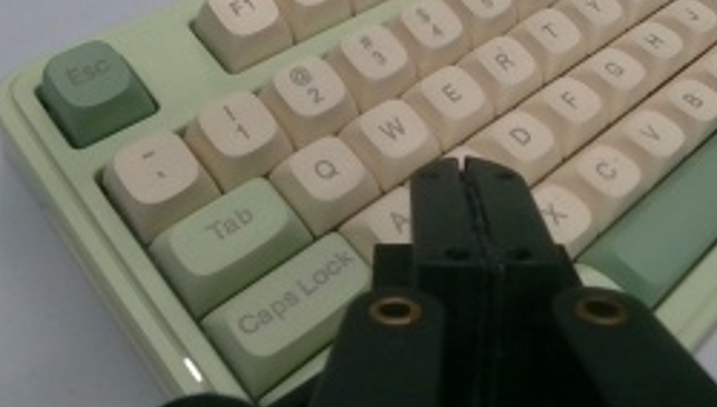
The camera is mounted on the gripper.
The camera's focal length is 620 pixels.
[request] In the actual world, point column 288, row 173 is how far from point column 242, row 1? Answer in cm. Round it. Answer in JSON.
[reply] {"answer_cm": 5}
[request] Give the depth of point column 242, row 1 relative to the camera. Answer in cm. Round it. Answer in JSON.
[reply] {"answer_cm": 15}
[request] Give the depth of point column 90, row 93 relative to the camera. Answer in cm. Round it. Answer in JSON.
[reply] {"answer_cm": 13}
